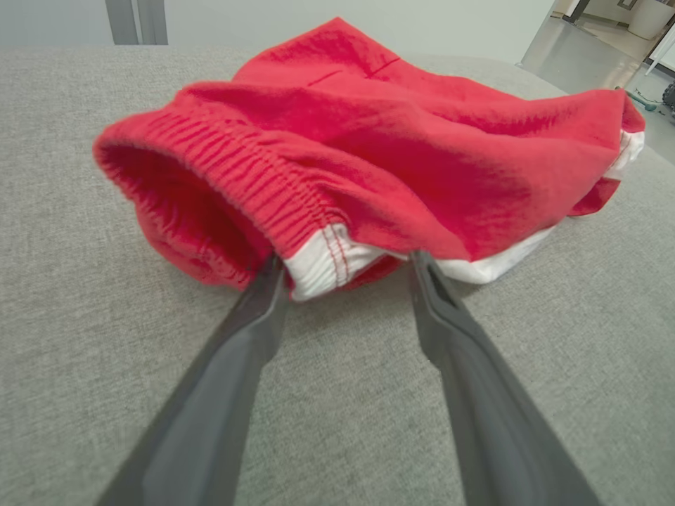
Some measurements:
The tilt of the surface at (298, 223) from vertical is 56°.
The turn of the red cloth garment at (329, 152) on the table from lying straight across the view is 22°.
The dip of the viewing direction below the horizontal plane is 50°.
